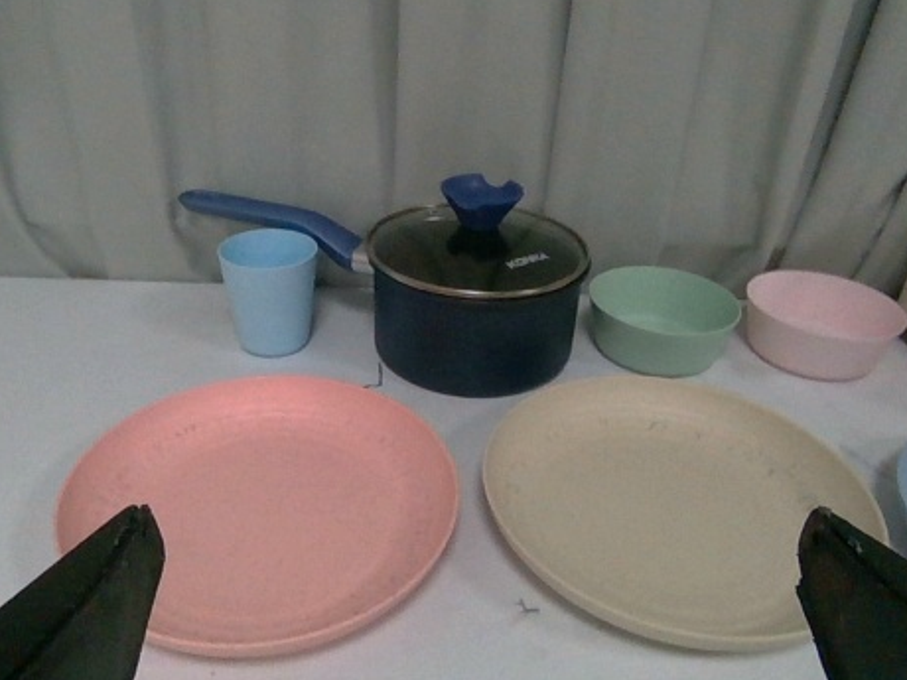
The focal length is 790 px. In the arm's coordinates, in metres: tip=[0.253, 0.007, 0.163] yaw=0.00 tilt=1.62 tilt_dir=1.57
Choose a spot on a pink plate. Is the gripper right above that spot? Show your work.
Pink plate: at (259, 511)
Going straight down, the gripper lands: below the image
Offset right in the image ≈ -0.077 m
Offset up in the image ≈ 0.293 m
Image right, in the arm's axes = (cos(yaw), sin(yaw)) = (cos(0.00), sin(0.00)) = (1.000, 0.000)
Image up, in the arm's axes = (-sin(yaw), cos(yaw)) = (0.000, 1.000)
Move = offset right × image right + offset up × image up = -0.077 × (1.000, 0.000) + 0.293 × (0.000, 1.000) = (-0.077, 0.293) m
Goal = tip + move = (0.253, 0.007) + (-0.077, 0.293) = (0.176, 0.300) m
Length of the move = √((-0.077)² + 0.293²) = 0.303 m
Lined up (within 0.02 m)? 0.303 ≥ 0.02, so no
